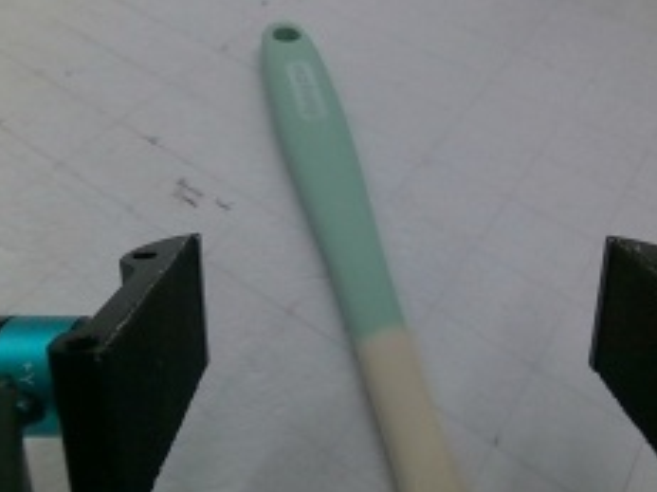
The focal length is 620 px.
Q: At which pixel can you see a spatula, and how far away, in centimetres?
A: (351, 277), 13.2 cm
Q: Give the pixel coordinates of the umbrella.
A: no umbrella in view
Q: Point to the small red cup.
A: small red cup not visible
